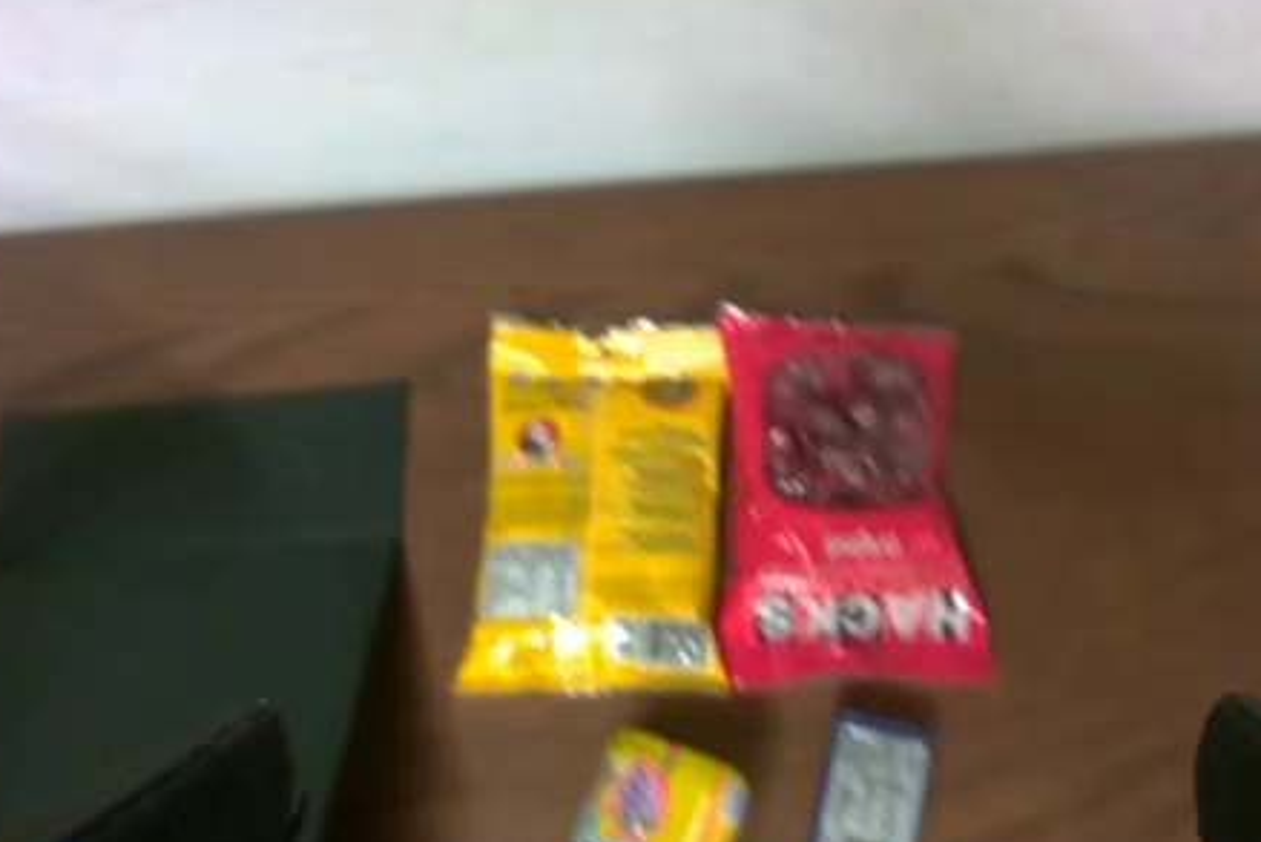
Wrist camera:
<question>As the camera sees it, how much left or right, up or down, and forward or back does the yellow packet near (607, 403) need to travel to get to the red crinkly snack packet near (848, 587)? Give it in metres.</question>
<answer>0.104 metres right, then 0.077 metres down, then 0.034 metres back</answer>
<question>Based on the photo, is the yellow packet near (607, 403) narrow enough to grip with fingers that open to 0.047 metres? True or false?</question>
<answer>False</answer>
